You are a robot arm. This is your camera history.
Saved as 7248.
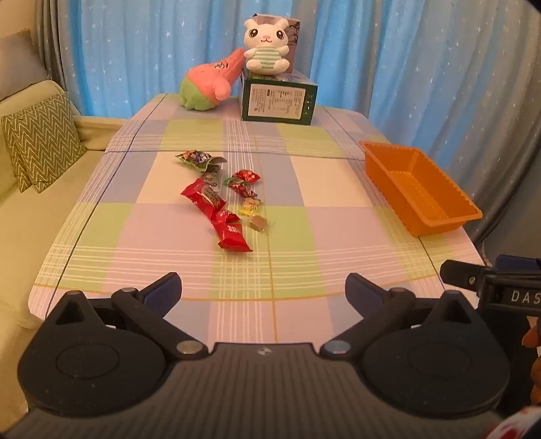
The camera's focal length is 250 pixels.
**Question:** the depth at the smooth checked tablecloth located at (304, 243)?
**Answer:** 14.9 inches

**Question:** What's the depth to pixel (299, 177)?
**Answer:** 19.9 inches

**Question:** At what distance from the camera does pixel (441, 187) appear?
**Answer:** 19.6 inches

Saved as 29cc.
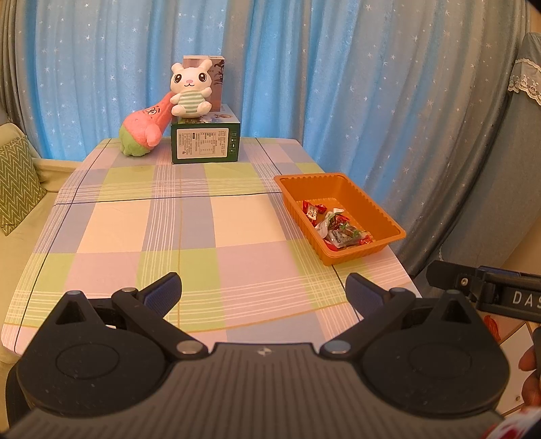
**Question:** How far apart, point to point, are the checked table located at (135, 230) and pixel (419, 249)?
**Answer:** 61.0 inches

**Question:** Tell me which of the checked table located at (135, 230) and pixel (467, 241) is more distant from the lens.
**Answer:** pixel (467, 241)

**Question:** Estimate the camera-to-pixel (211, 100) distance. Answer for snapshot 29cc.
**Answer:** 29.9 inches

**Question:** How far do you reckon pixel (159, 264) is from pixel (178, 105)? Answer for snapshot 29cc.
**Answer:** 18.1 inches

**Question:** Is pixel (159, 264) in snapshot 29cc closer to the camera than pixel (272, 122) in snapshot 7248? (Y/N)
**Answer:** Y

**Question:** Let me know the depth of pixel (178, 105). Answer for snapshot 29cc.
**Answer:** 25.4 inches

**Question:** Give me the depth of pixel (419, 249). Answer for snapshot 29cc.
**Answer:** 54.0 inches

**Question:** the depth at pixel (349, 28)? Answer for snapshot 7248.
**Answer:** 29.5 inches

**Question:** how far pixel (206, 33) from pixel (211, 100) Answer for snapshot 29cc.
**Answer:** 14.0 inches

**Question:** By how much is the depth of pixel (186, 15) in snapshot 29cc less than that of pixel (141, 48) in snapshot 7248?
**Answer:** 6.3 inches

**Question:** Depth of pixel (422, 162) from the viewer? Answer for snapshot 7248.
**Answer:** 21.8 inches

